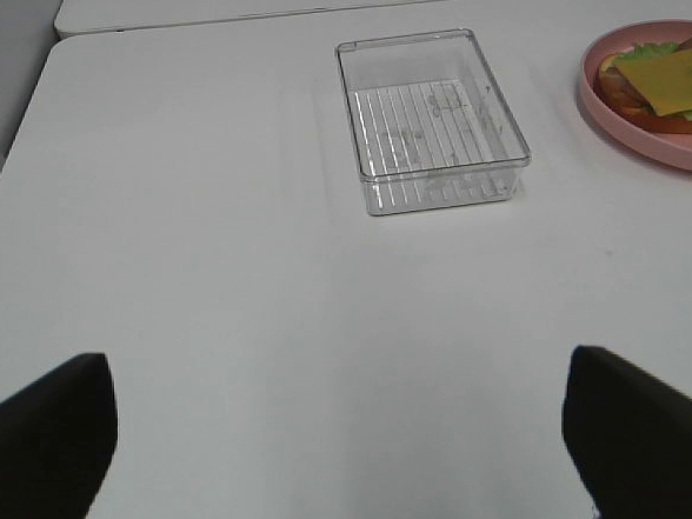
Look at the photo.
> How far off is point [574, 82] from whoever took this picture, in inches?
22.9 inches
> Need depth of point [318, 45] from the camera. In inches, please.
25.3 inches
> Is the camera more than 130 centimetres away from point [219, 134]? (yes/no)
No
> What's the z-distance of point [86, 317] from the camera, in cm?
43.0 centimetres
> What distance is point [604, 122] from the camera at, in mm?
520 millimetres
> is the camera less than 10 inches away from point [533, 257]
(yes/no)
No
